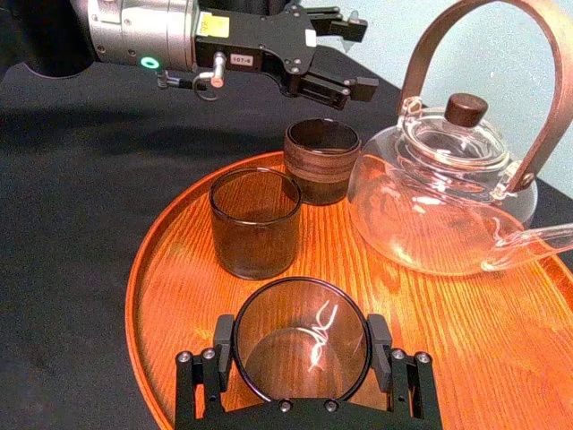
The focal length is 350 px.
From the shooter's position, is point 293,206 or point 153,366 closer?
point 153,366

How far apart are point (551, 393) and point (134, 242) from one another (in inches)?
12.22

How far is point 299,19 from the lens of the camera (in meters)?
0.301

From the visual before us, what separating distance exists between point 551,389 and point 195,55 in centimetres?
34.2

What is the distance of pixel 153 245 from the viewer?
27.9 cm

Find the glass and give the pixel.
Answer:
[302,341]

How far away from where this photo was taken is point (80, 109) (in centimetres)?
47.3

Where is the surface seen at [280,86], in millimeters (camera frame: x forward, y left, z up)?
(294, 7, 112)

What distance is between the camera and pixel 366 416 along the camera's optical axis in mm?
122

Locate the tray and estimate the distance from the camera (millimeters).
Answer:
(501, 357), 228 millimeters

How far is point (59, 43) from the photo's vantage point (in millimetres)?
267

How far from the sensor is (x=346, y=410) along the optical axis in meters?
0.122

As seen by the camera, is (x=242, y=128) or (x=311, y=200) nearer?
(x=311, y=200)

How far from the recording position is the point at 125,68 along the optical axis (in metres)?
0.598

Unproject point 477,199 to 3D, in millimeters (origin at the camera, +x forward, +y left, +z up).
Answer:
(238, -128, 14)

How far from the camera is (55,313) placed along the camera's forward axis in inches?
9.35

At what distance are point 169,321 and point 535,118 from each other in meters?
0.450

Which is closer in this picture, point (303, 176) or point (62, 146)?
point (303, 176)

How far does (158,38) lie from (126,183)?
0.481 ft
